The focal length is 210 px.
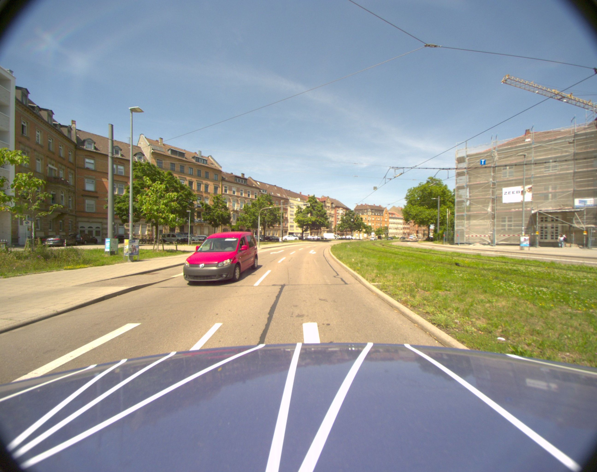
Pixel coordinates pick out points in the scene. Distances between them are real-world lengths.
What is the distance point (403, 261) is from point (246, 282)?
9129 millimetres

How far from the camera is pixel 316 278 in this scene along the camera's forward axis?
8260mm

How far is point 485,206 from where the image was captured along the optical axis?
28716 millimetres

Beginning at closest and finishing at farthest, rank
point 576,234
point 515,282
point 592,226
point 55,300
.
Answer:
point 55,300
point 515,282
point 592,226
point 576,234

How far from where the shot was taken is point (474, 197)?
28.3m

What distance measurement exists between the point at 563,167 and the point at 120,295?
41478 mm

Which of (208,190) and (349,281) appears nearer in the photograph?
(349,281)

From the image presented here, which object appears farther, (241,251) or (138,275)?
(138,275)

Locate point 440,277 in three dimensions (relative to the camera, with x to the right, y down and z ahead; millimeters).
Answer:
(4855, 1344, 7232)

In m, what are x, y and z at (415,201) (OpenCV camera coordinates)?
(31.96, -10.27, 57.80)

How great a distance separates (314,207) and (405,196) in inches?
1005

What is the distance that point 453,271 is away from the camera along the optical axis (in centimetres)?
889

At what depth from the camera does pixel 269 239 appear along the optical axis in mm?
51731

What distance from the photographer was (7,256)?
8698mm

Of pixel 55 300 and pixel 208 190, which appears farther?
pixel 208 190

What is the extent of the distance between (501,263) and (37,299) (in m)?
19.2

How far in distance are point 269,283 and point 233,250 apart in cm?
219

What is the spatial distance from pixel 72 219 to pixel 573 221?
67366mm

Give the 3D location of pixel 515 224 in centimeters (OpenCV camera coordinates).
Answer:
(2774, -179, 2692)

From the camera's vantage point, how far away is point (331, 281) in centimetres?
766

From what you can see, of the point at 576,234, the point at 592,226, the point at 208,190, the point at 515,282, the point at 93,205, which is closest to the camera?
the point at 515,282

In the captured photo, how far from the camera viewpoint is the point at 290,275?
9115 millimetres

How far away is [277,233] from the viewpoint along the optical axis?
238 ft
